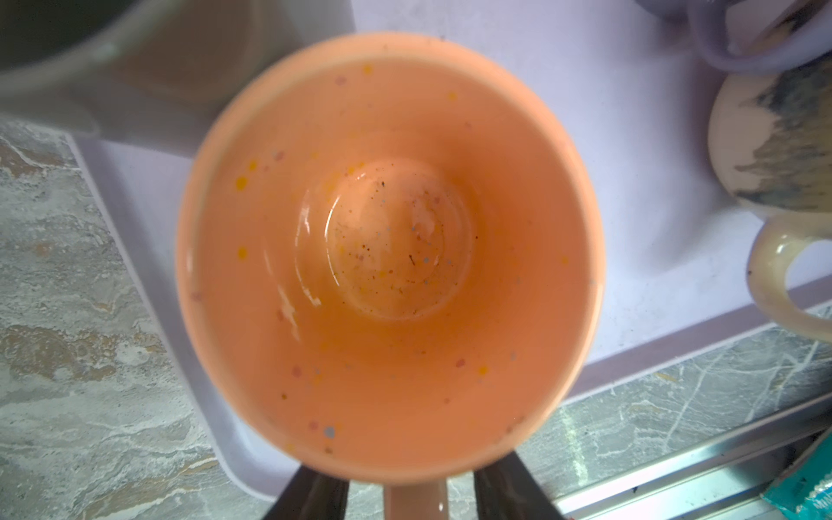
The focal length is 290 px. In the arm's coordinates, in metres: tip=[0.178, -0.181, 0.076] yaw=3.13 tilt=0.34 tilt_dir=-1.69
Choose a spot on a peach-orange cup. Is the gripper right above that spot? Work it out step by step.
Peach-orange cup: at (391, 241)
Going straight down, the gripper lands at: (404, 336)
Gap right in the picture ≈ -0.007 m
Gap up in the picture ≈ 0.053 m
Picture right, in the arm's axes = (cos(yaw), sin(yaw)) = (cos(3.13), sin(3.13)) = (-1.000, 0.012)
Picture up, in the arm's axes = (-sin(yaw), cos(yaw)) = (-0.012, -1.000)
Move = gap right × picture right + gap up × picture up = -0.007 × (-1.000, 0.012) + 0.053 × (-0.012, -1.000) = (0.006, -0.053) m
Goal = tip + move = (0.178, -0.181) + (0.006, -0.053) = (0.184, -0.234) m
Length of the move = √(0.006² + (-0.053)²) = 0.053 m
Lined up (within 0.02 m)? 0.053 ≥ 0.02, so no
